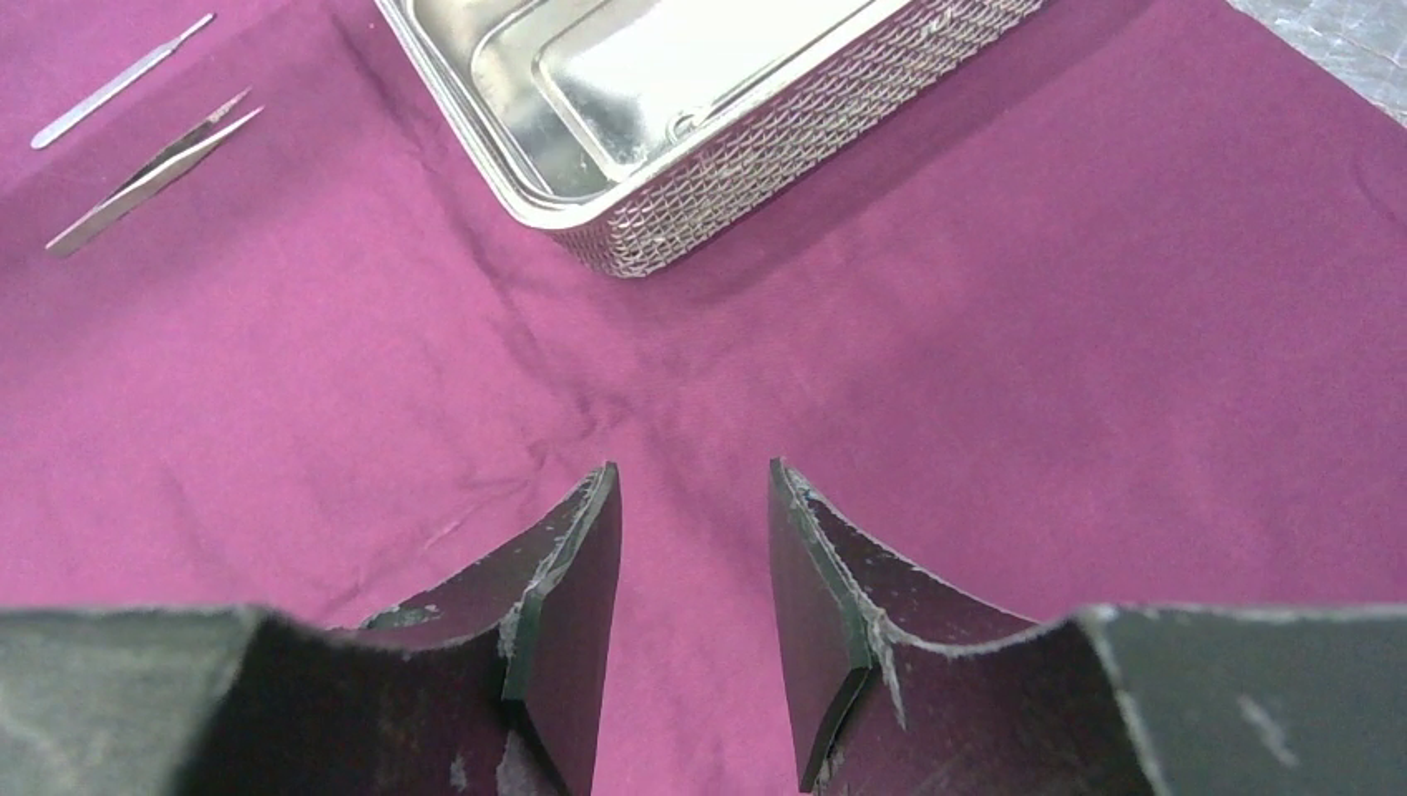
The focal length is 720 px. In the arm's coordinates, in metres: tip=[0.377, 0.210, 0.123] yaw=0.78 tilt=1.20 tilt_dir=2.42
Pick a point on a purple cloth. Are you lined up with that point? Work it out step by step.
Purple cloth: at (1047, 324)
Where the gripper would land if lowered straight down: (751, 542)
Error right in the image ≈ 0.108 m
Error up in the image ≈ 0.073 m
Image right, in the arm's axes = (cos(yaw), sin(yaw)) = (cos(0.78), sin(0.78)) = (0.711, 0.703)
Image up, in the arm's axes = (-sin(yaw), cos(yaw)) = (-0.703, 0.711)
Move = error right × image right + error up × image up = 0.108 × (0.711, 0.703) + 0.073 × (-0.703, 0.711) = (0.025, 0.128) m
Target = tip + move = (0.377, 0.210) + (0.025, 0.128) = (0.402, 0.338) m
Length of the move = √(0.025² + 0.128²) = 0.130 m
Lined up (within 0.02 m)? 0.130 ≥ 0.02, so no
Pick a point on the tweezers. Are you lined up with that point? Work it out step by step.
Tweezers: at (188, 150)
Where the gripper would land if lowered straight down: (751, 542)
Error right in the image ≈ -0.284 m
Error up in the image ≈ 0.202 m
Image right, in the arm's axes = (cos(yaw), sin(yaw)) = (cos(0.78), sin(0.78)) = (0.711, 0.703)
Image up, in the arm's axes = (-sin(yaw), cos(yaw)) = (-0.703, 0.711)
Move = error right × image right + error up × image up = -0.284 × (0.711, 0.703) + 0.202 × (-0.703, 0.711) = (-0.344, -0.056) m
Target = tip + move = (0.377, 0.210) + (-0.344, -0.056) = (0.033, 0.154) m
Length of the move = √((-0.344)² + (-0.056)²) = 0.349 m
Lined up (within 0.02 m)? 0.349 ≥ 0.02, so no
